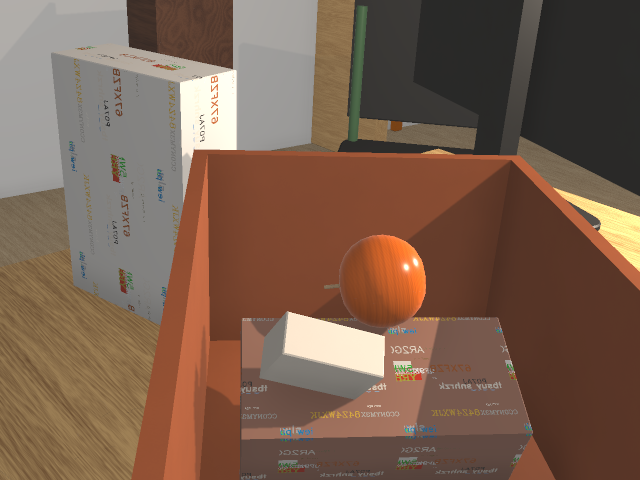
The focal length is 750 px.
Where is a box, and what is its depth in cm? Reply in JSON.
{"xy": [396, 423], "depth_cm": 44.6}
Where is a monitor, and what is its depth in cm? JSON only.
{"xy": [541, 77], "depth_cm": 85.3}
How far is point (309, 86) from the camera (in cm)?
341.7
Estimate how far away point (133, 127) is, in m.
0.597
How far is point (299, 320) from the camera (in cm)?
42.1
